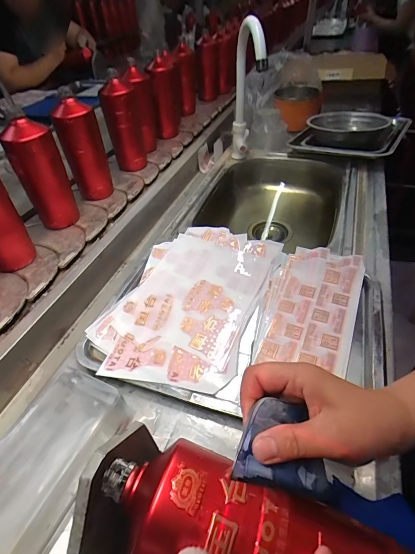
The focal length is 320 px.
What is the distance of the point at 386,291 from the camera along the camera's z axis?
49.2 centimetres

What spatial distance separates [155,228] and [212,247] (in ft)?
0.693

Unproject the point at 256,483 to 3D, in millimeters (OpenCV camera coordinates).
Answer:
(33, 140, 218)

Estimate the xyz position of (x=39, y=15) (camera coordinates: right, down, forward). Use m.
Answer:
(-0.726, -1.126, 1.370)

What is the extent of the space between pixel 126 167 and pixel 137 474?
74.6 centimetres

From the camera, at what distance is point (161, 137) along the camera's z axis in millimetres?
946

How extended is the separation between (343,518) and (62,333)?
1.455 feet

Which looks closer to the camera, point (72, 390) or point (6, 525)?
point (6, 525)

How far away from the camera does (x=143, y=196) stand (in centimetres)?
71.0

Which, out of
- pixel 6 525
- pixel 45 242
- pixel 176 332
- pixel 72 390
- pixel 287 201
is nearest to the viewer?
pixel 6 525

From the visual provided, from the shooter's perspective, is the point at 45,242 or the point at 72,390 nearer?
the point at 72,390

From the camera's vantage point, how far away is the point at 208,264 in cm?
56.4

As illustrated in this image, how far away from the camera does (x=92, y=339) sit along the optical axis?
1.504 ft

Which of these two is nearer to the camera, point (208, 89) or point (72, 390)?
point (72, 390)

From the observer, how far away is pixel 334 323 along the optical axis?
0.456 metres

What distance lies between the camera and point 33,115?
42.09 inches

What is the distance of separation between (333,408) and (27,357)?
0.421m

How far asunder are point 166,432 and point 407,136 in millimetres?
1576

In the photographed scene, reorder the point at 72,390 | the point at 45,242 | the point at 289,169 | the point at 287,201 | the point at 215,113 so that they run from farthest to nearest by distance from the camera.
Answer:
1. the point at 215,113
2. the point at 289,169
3. the point at 287,201
4. the point at 45,242
5. the point at 72,390

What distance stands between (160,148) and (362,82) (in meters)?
1.011

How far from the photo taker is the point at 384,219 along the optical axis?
25.22 inches

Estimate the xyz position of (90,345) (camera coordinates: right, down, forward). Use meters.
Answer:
(-0.166, 0.096, 0.453)

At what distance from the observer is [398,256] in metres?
1.769
